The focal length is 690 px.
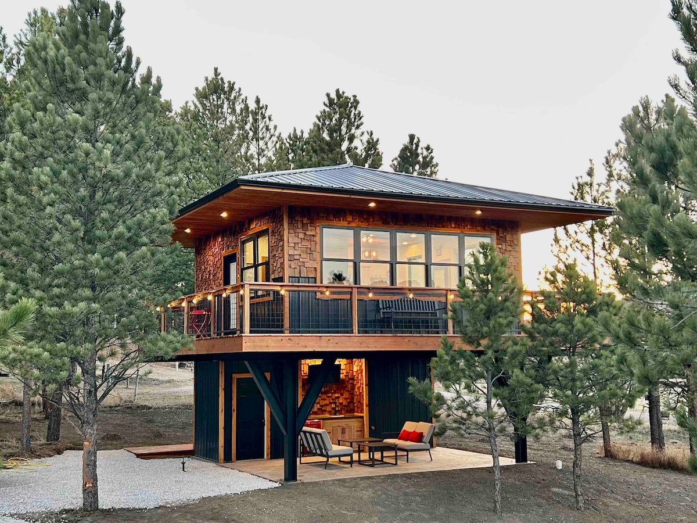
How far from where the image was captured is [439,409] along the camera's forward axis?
1070 cm

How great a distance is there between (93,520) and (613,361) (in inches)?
286

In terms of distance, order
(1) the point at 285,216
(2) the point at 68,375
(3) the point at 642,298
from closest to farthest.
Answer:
(3) the point at 642,298, (2) the point at 68,375, (1) the point at 285,216

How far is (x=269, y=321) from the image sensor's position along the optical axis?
11.2 metres

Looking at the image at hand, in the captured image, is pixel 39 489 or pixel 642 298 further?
pixel 39 489

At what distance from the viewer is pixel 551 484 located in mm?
12414

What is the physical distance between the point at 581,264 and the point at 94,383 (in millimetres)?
13198

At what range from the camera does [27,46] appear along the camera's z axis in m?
10.8

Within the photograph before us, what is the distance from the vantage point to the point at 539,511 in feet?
35.9

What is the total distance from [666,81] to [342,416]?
389 inches

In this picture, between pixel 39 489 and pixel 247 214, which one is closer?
pixel 39 489

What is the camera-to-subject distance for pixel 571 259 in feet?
61.3

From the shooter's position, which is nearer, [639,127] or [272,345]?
[272,345]

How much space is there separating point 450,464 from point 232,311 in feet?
18.4

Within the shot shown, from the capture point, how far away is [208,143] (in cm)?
2653

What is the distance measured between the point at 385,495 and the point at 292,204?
5.47 meters

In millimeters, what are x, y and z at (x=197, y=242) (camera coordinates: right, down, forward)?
(-3981, -512, 18109)

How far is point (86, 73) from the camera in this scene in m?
10.7

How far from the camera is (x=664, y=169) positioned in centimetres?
878

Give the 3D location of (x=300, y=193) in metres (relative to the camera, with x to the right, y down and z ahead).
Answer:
(-0.84, -1.18, 11.97)

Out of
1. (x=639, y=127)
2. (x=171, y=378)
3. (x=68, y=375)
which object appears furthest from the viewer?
(x=171, y=378)

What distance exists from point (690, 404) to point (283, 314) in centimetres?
710

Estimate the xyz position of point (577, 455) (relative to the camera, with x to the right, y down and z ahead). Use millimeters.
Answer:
(3845, 3259, 11578)
